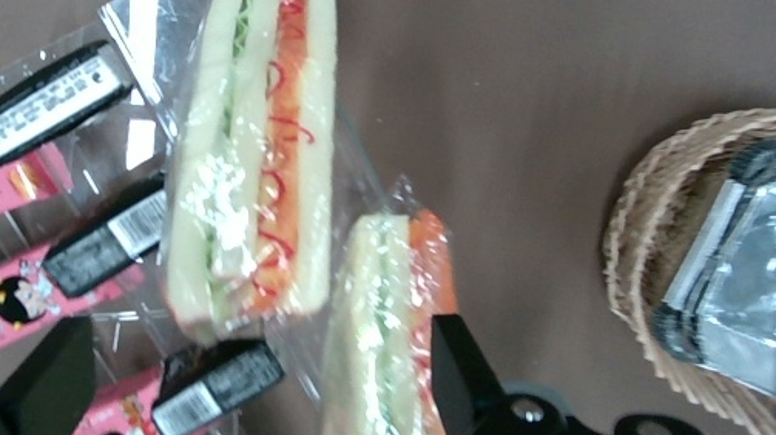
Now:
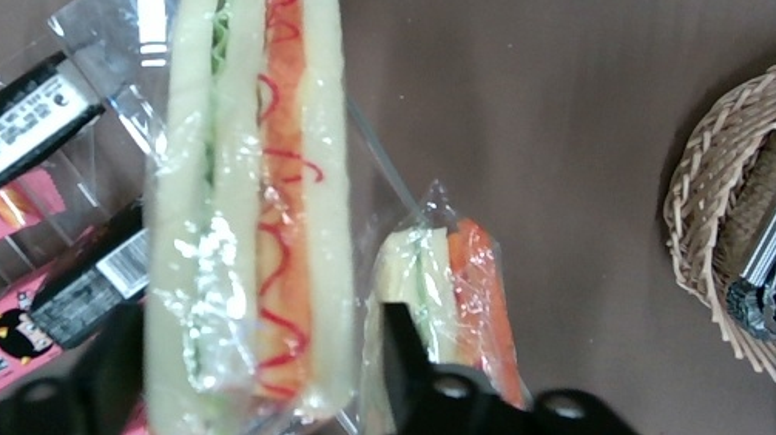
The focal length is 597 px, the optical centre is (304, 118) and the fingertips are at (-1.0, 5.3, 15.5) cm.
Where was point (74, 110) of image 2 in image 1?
[108, 87]
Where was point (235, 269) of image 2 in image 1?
[242, 195]
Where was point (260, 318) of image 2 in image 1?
[258, 235]
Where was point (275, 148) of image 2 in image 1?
[278, 117]
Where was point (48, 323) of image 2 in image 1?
[59, 273]
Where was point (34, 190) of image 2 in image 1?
[51, 165]
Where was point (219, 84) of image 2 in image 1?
[238, 64]
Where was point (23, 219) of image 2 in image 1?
[34, 193]
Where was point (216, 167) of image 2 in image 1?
[232, 124]
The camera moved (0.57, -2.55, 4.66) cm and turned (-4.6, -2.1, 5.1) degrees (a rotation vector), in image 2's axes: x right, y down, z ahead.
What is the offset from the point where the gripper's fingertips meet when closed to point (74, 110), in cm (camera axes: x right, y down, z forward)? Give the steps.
In image 1: (108, 87)
Lens distortion: small
With the camera's turn undone = (108, 87) rotated by (4.6, 2.1, -5.1) degrees = (127, 56)
Disparity in y = 56 - 110 = -54 px
Pixels from centre = 56 - 118 = -62 px
Depth = (focal length × move down - pixels from centre × move ahead) / disparity = (597 × (-2.55) - (-62) × 4.66) / (-54) = (-1522.35 - (-288.92)) / (-54) = -1233.43 / (-54) = 22.8 cm
Right of the camera = (x - centre x) × depth / focal length = (74 - 304) × 22.8 / 597 = -8.8 cm
Down from the camera = (y - centre y) × depth / focal length = (110 - 118) × 22.8 / 597 = -0.3 cm
Offset = (right, down, depth) - fingertips = (-8.8, -0.3, 22.8) - (-1.0, 5.3, 15.5) = (-7.8, -5.6, 7.3) cm
Between the fingers? no
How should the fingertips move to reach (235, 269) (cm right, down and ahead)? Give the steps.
In image 1: (242, 195)
Lens distortion: small
With the camera's turn undone = (242, 195) rotated by (4.6, 2.1, -5.1) degrees = (269, 151)
Disparity in y = 151 - 269 = -118 px
Pixels from centre = 151 - 118 = 33 px
Depth = (focal length × move down - pixels from centre × move ahead) / disparity = (597 × (-2.55) - 33 × 4.66) / (-118) = (-1522.35 - 153.78) / (-118) = -1676.13 / (-118) = 14.2 cm
Right of the camera = (x - centre x) × depth / focal length = (235 - 304) × 14.2 / 597 = -1.6 cm
Down from the camera = (y - centre y) × depth / focal length = (269 - 118) × 14.2 / 597 = 3.6 cm
Offset = (right, down, depth) - fingertips = (-1.6, 3.6, 14.2) - (-1.0, 5.3, 15.5) = (-0.6, -1.7, -1.3) cm
Between the fingers? no
